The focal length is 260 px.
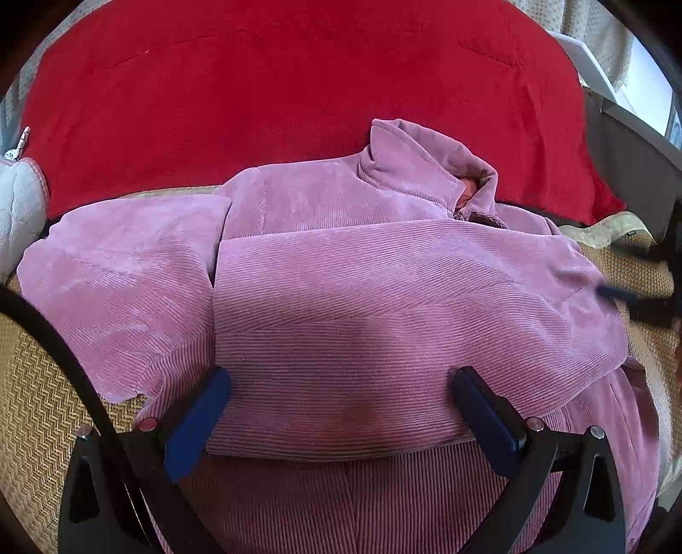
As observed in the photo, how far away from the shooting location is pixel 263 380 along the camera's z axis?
0.344ft

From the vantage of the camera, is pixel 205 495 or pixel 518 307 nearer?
pixel 205 495

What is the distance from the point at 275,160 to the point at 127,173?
20.4cm

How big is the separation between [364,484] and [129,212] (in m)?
0.272

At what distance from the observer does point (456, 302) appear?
0.435 ft

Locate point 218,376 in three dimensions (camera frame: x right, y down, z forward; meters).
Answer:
(-0.048, 0.034, 0.093)

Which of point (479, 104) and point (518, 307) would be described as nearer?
point (518, 307)

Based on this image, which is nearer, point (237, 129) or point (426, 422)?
point (426, 422)

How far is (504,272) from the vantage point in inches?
5.66

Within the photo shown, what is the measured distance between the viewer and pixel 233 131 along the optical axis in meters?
0.242

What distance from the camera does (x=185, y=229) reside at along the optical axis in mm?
139

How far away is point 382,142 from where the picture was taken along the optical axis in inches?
9.39

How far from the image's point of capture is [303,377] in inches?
4.20

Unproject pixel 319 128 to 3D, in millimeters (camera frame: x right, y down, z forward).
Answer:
(-22, -182, 255)

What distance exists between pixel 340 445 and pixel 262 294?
3.12 inches

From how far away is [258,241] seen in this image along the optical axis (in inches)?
5.97

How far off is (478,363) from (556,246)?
0.485 feet
